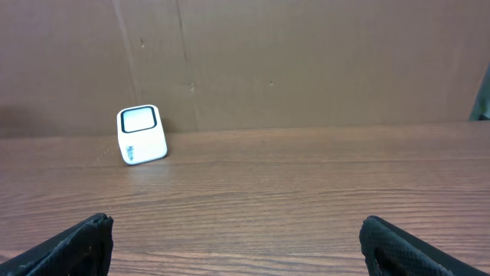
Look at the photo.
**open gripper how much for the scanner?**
Side to side, the width of the scanner is about 9.0 centimetres.

